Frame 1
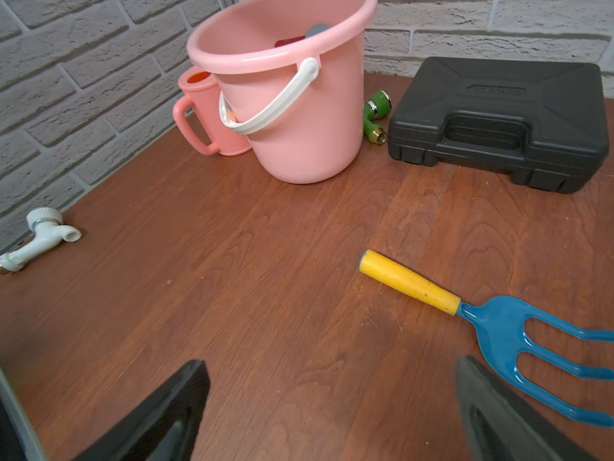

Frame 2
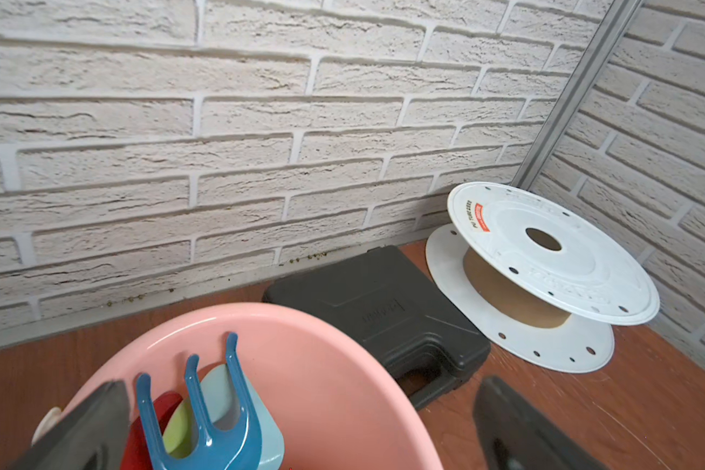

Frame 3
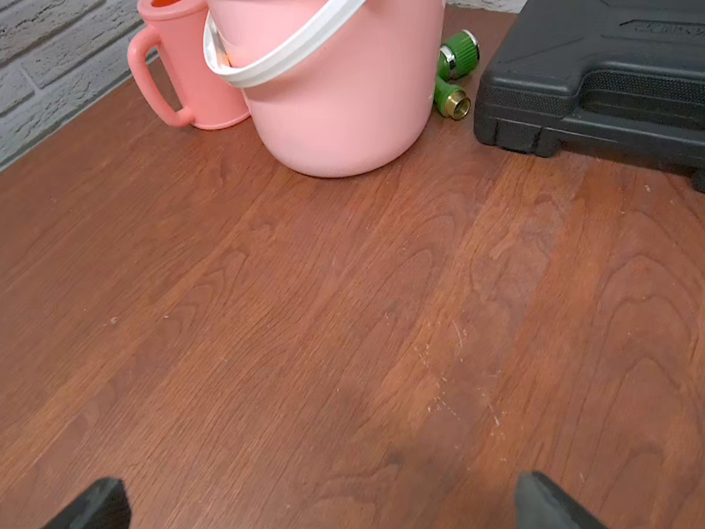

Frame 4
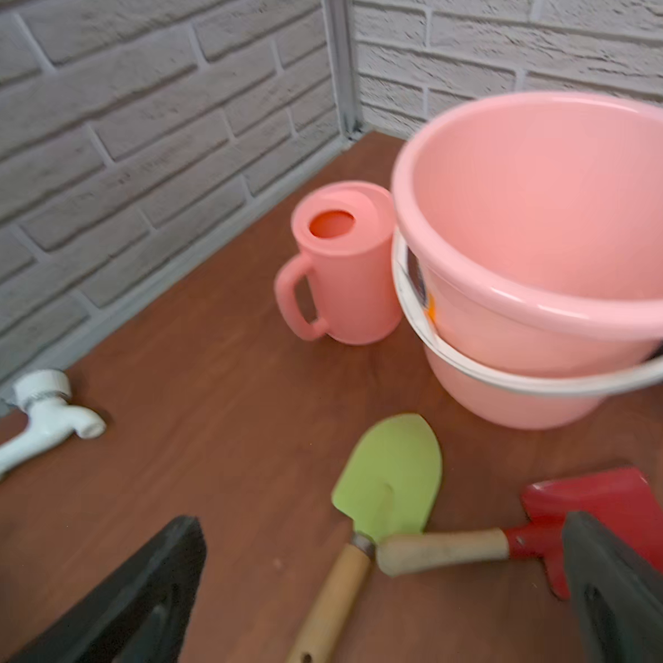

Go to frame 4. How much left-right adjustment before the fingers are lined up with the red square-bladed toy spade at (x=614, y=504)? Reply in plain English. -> That's 16.8 cm to the right.
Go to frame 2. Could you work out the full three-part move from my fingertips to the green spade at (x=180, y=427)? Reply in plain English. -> 8.6 cm to the left, 16.7 cm down and 9.1 cm forward in the gripper frame.
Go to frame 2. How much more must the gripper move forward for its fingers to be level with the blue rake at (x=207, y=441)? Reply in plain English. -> Looks like 8.3 cm.
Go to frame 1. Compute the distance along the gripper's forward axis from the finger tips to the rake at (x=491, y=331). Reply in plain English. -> Approx. 10.6 cm.
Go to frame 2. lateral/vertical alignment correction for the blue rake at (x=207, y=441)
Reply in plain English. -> Move 6.4 cm to the left and 16.6 cm down to align with the blue rake at (x=207, y=441).
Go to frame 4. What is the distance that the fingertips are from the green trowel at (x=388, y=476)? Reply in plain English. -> Around 22.7 cm, I'd say.
